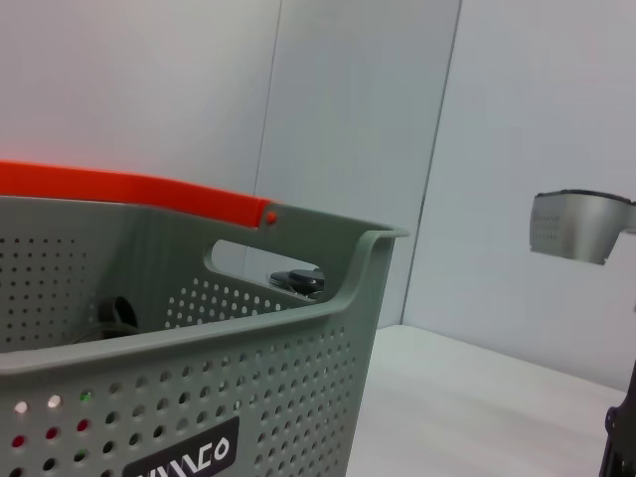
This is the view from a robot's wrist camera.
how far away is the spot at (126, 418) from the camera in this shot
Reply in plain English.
Estimated at 207 mm.
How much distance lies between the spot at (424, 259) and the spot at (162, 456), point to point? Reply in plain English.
Roughly 760 mm.
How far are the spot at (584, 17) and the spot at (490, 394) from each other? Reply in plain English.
They're about 514 mm apart.
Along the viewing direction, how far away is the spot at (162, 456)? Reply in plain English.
It's 223 mm away.
